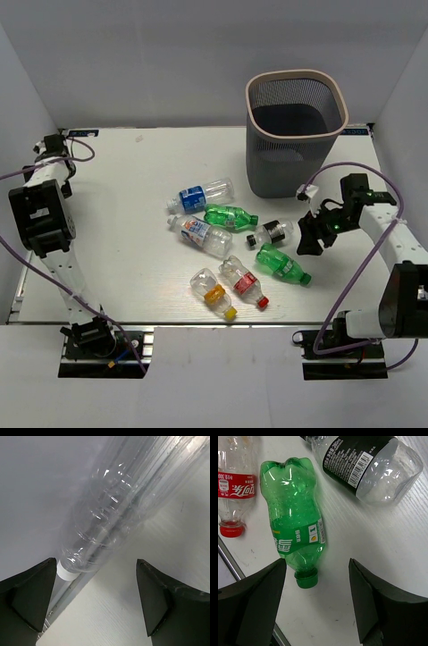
Q: Is the red-label bottle near (228, 488) left or right of the gripper, and by how much in inches? A rough figure will do. Answer in JSON. Positive means right.
A: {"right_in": -4}
Q: What's the remaining forward stroke to the red-label bottle near (228, 488) in inches? A rough figure will do. Answer in JSON.
A: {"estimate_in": 4}
Q: How far must the fingertips go to be at the black-label bottle near (367, 463) in inches? A rough figure will do. Answer in JSON.
A: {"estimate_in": 4}
